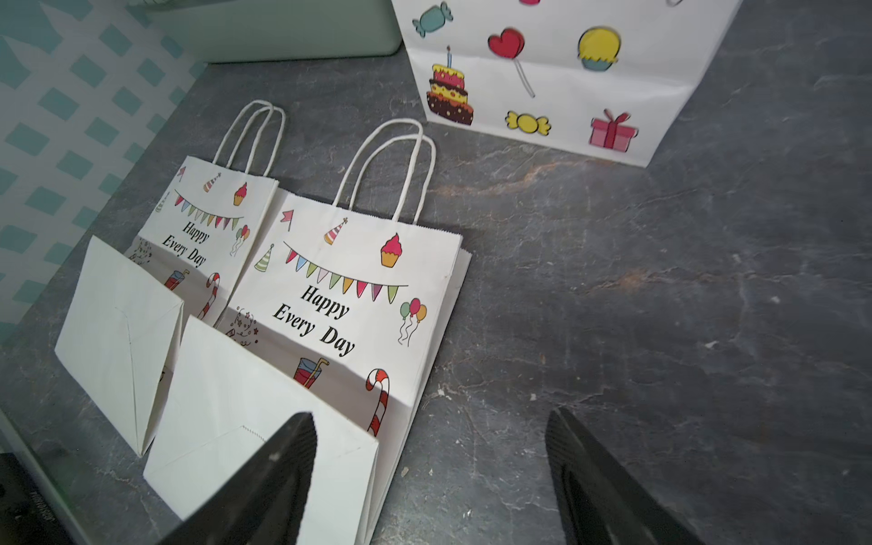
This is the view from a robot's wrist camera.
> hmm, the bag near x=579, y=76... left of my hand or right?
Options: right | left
right
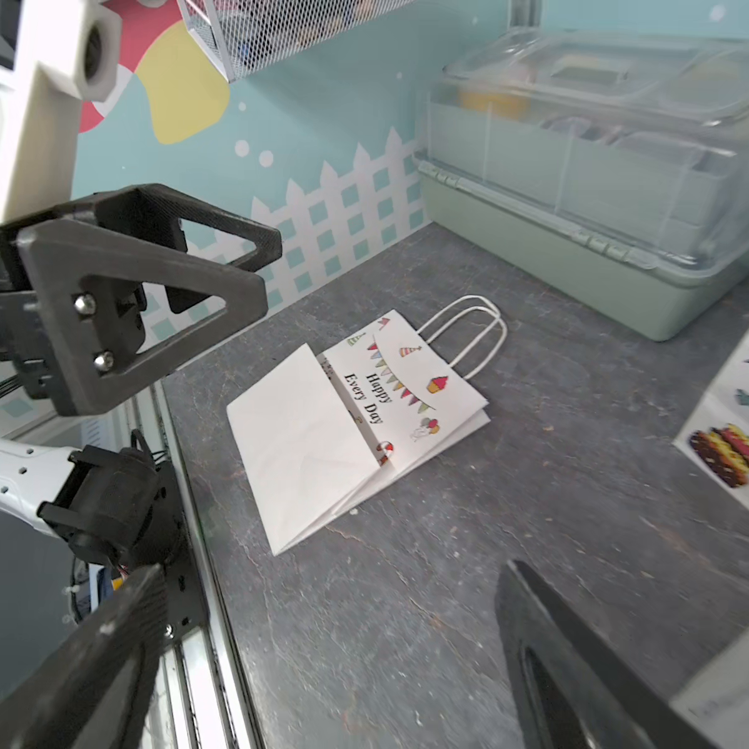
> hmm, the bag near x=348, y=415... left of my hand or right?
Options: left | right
right
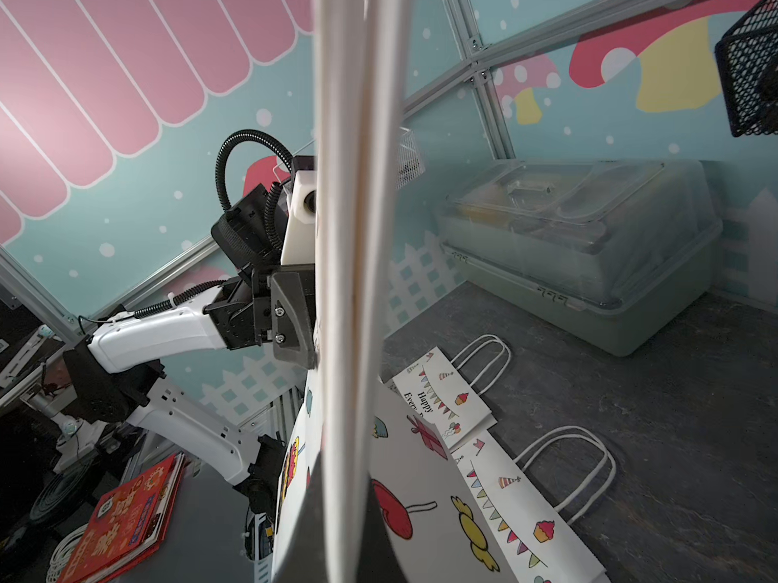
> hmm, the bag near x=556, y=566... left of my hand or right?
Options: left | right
right
